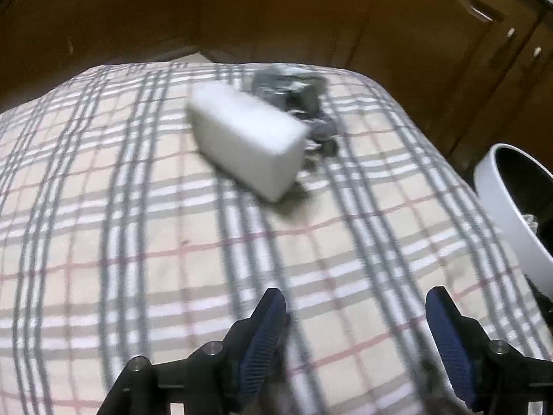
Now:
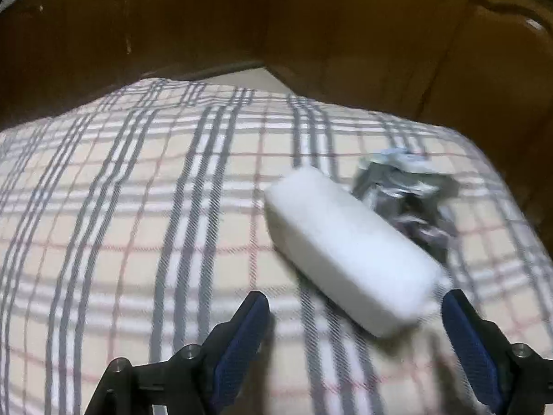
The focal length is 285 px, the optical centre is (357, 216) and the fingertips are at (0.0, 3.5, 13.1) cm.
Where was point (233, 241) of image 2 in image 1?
[167, 151]
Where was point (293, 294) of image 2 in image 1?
[208, 177]
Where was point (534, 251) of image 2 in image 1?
[423, 147]
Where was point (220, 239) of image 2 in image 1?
[158, 151]
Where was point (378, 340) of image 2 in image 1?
[275, 205]
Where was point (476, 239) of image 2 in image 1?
[366, 139]
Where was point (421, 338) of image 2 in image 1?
[313, 205]
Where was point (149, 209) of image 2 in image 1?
[105, 143]
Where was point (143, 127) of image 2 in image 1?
[98, 92]
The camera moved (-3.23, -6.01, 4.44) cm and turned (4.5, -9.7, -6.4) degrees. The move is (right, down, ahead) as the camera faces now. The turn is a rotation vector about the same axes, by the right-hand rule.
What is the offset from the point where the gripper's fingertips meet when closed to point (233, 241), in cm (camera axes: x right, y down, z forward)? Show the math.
Same point in image 1: (167, 151)
Lens distortion: too large to triangulate
Estimated depth ≈ 14.7 cm
Right of the camera ≈ -6.9 cm
Down from the camera ≈ 1.4 cm
From the fingertips = (right, down, depth) − fingertips = (-6.9, 1.4, 14.7) − (0.0, 3.5, 13.1) = (-6.9, -2.1, 1.6) cm
If I closed now, would that point be between the fingertips? no
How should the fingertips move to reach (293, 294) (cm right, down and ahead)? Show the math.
Same point in image 1: (208, 177)
Lens distortion: too large to triangulate
Estimated depth ≈ 13.9 cm
Right of the camera ≈ -3.3 cm
Down from the camera ≈ 4.0 cm
From the fingertips = (right, down, depth) − fingertips = (-3.3, 4.0, 13.9) − (0.0, 3.5, 13.1) = (-3.3, 0.5, 0.8) cm
If I closed now, would that point be between the fingertips? maybe
